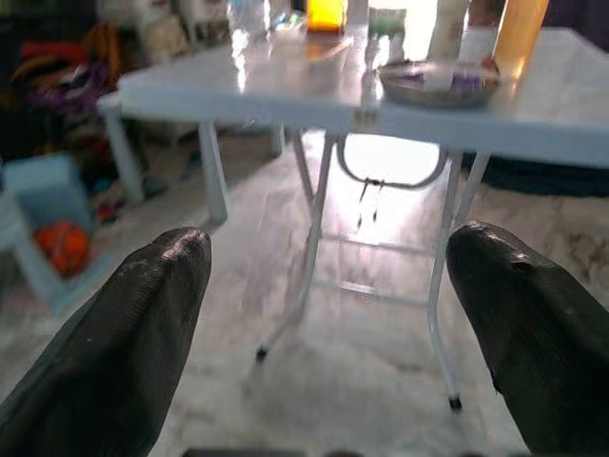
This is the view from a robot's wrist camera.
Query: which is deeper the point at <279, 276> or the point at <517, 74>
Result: point at <279, 276>
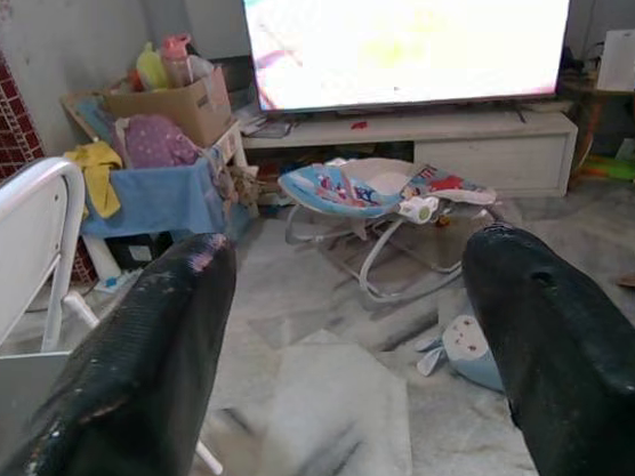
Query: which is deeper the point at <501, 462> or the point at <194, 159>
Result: point at <194, 159>
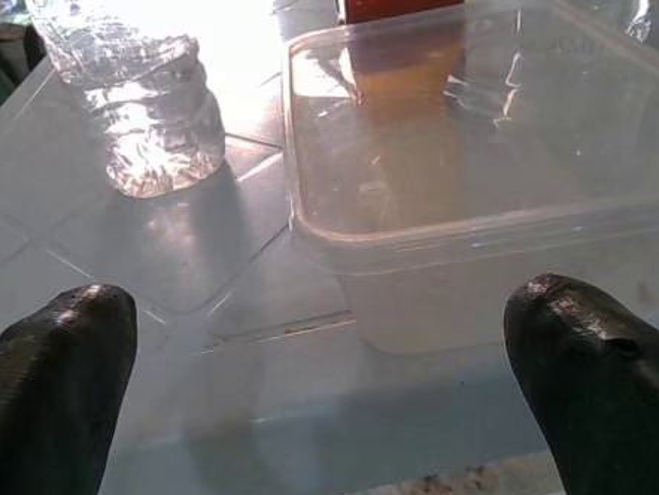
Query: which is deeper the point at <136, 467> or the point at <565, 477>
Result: point at <136, 467>
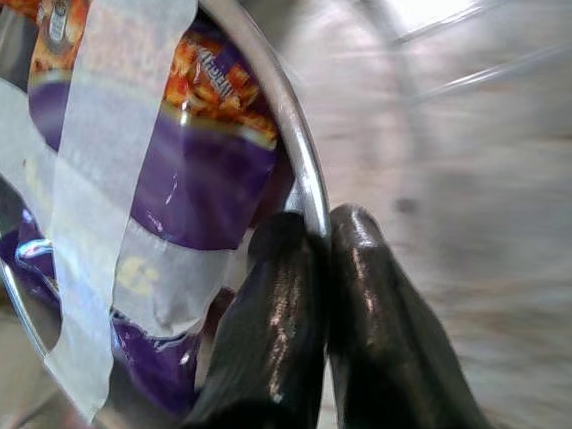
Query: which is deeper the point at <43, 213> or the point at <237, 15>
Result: point at <43, 213>
